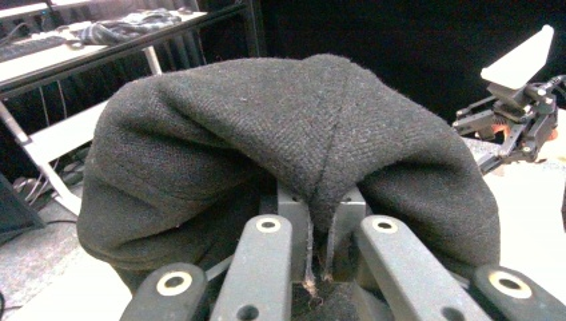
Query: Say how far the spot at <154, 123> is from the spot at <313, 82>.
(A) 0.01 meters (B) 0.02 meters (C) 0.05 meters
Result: C
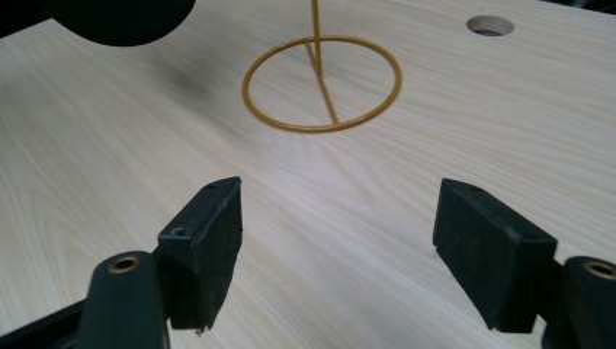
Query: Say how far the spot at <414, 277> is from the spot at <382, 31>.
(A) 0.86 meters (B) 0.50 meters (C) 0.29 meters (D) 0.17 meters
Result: C
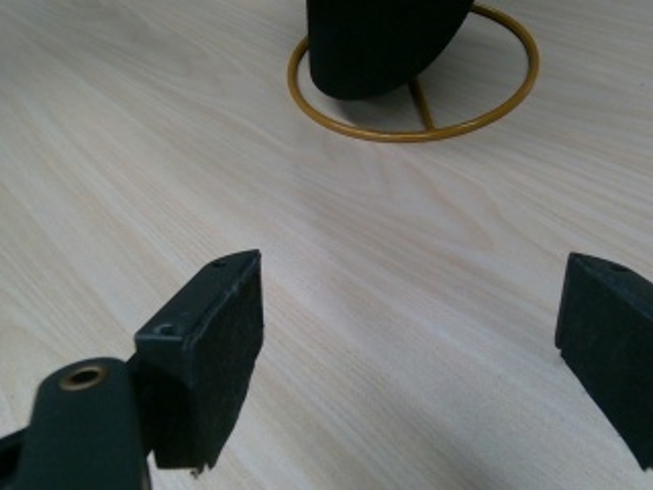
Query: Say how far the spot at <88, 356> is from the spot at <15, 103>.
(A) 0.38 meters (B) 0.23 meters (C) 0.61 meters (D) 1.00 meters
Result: B
